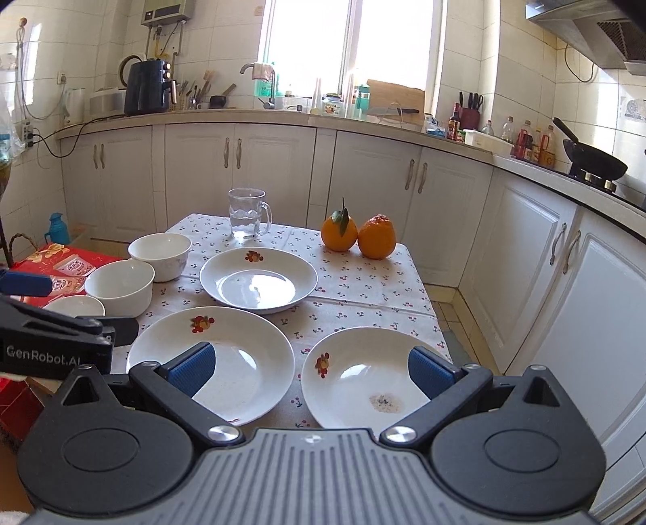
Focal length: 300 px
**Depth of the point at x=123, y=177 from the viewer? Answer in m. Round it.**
1.34 m.

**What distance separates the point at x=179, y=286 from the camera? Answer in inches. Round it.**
18 in.

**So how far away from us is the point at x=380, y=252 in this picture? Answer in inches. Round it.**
24 in.

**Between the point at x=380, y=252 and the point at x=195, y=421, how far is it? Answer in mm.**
583 mm.

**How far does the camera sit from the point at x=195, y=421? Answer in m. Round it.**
0.06 m.

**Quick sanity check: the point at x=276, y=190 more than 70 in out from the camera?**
No.

